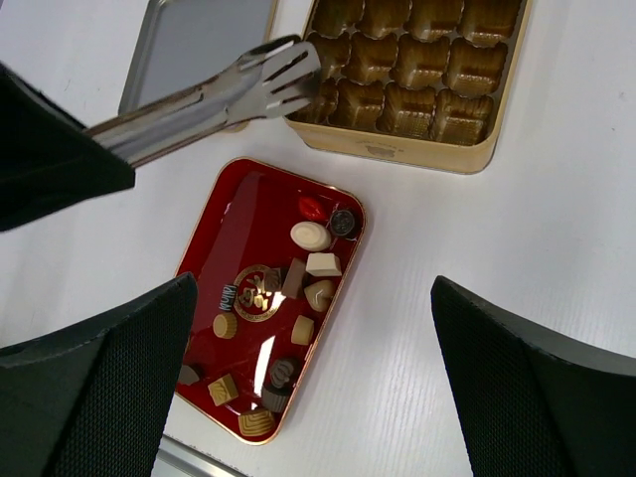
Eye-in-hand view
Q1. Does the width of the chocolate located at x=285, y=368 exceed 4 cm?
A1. No

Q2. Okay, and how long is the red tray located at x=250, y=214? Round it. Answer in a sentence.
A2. Based on the photo, the length of the red tray located at x=250, y=214 is estimated at 24 cm.

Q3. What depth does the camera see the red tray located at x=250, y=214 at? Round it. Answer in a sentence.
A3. From the lens, the red tray located at x=250, y=214 is about 40 cm away.

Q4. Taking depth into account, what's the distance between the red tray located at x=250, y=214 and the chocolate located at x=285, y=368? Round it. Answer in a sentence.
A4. The estimated distance from the chocolate located at x=285, y=368 to the red tray located at x=250, y=214 is 15 cm.

